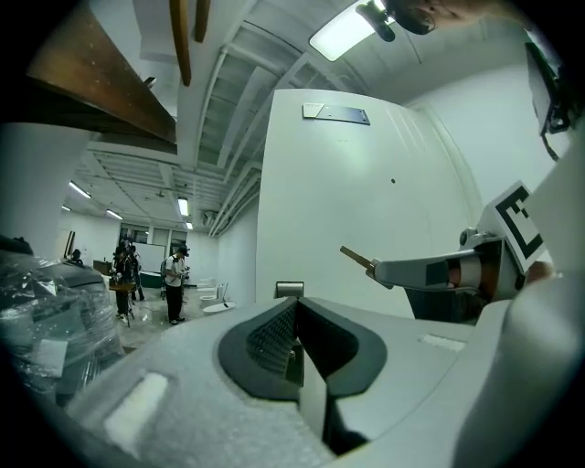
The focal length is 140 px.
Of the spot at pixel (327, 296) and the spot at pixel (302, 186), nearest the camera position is the spot at pixel (327, 296).
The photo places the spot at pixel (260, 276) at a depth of 33.6 cm.
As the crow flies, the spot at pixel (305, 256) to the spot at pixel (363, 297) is 19.1 cm.
